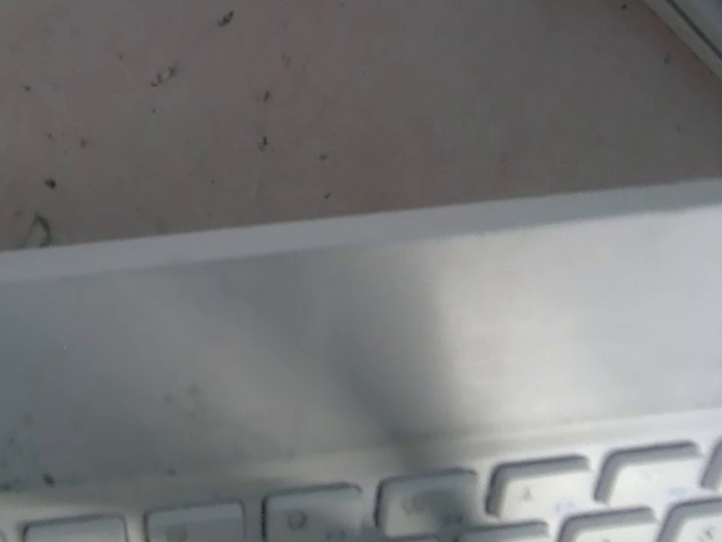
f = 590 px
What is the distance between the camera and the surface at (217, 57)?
approximately 89 millimeters

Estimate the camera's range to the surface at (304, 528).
approximately 79 millimeters

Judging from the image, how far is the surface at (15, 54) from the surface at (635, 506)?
approximately 103 millimeters

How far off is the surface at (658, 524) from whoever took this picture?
approximately 100 millimeters

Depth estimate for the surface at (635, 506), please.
approximately 97 millimeters

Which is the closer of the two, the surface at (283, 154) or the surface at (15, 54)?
the surface at (15, 54)

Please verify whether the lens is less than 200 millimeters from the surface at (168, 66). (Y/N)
Y

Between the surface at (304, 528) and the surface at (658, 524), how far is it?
approximately 52 millimeters

